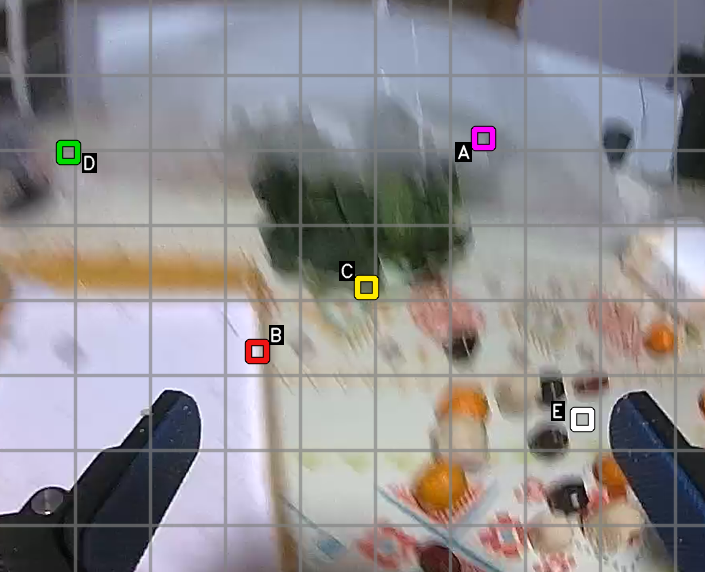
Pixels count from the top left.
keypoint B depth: 369 mm
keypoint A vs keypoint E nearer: keypoint E
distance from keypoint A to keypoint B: 384 mm
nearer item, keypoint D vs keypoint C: keypoint C
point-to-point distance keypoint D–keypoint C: 450 mm
